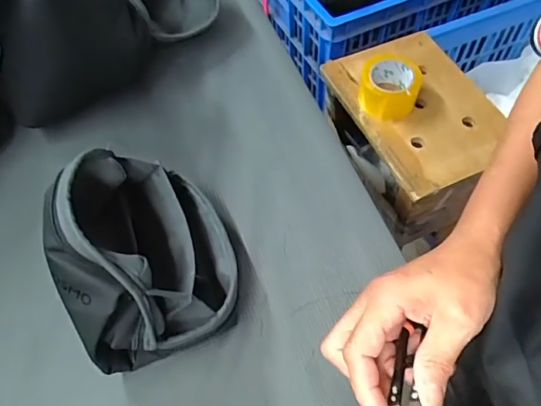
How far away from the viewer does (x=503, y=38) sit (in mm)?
1156

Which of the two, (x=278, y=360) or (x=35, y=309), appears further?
(x=35, y=309)

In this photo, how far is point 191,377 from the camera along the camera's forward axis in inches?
15.27

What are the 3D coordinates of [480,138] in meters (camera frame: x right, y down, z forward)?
(0.380, -0.117, 0.813)

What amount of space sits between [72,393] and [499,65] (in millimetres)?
1258

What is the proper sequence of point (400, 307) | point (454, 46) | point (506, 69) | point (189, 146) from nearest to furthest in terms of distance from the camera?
point (400, 307) → point (189, 146) → point (454, 46) → point (506, 69)

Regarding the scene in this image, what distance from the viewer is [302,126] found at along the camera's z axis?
1.773 feet

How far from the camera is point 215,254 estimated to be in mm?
429

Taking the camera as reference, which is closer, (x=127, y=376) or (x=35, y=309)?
(x=127, y=376)

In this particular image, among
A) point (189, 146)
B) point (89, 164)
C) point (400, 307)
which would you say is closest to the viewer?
point (400, 307)

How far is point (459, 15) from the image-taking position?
128.5cm

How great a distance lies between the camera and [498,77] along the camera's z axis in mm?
1235

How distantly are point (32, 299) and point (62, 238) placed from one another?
0.176 m

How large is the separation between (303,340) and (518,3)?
42.12 inches

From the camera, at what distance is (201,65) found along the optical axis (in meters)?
0.564

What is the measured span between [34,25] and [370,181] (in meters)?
0.678

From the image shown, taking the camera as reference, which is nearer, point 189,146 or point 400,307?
point 400,307

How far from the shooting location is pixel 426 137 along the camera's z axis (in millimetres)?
823

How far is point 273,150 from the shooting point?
0.532 m

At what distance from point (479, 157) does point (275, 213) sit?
0.479 meters

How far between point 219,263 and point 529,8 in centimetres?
110.6

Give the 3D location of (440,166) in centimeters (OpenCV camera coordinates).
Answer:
(29.0, -6.3, 77.1)

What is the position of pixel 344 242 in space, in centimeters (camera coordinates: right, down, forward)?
(7.3, 3.9, 44.7)
